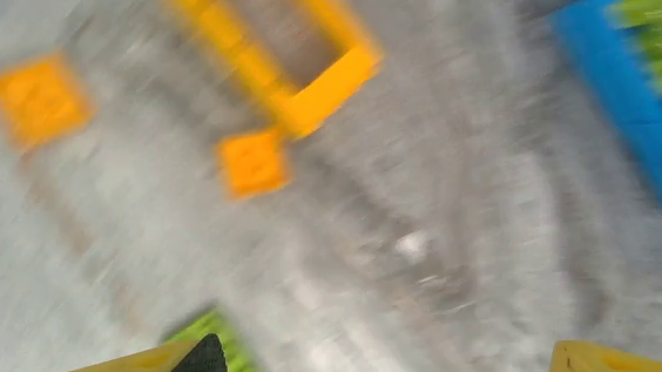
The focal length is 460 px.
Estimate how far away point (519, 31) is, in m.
0.36
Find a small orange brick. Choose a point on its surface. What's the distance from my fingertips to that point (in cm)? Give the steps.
Where the fingertips would meet: at (383, 366), depth: about 9.3 cm
Small orange brick: at (254, 161), depth: about 24.7 cm
Forward = object depth - fingertip depth = 24.7 - 9.3 = 15.4 cm
Right of the fingertips: about -6.7 cm
Down from the fingertips: about -5.2 cm
Straight-line distance = sqrt(forward^2 + right^2 + down^2) = sqrt(15.4^2 + (-6.7)^2 + (-5.2)^2) = 17.6 cm
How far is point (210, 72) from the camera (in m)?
0.25
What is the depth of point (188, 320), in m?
0.24
